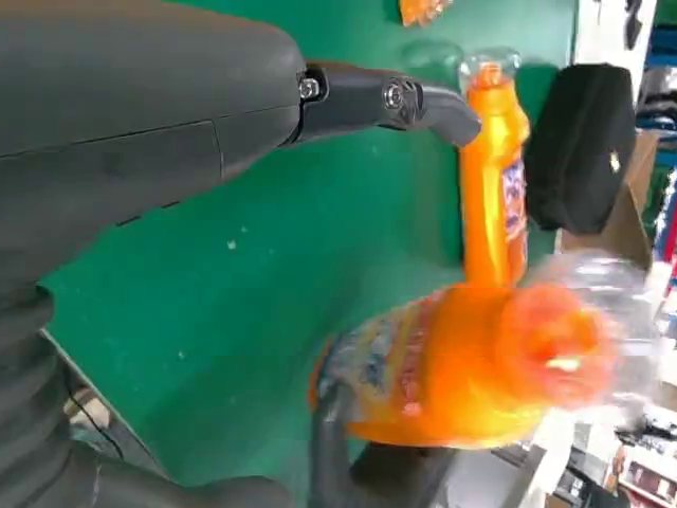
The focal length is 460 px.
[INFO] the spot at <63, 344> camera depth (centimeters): 26.2
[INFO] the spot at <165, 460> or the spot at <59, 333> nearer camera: spot at <59, 333>
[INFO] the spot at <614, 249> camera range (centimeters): 89.5
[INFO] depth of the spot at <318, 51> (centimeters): 34.1
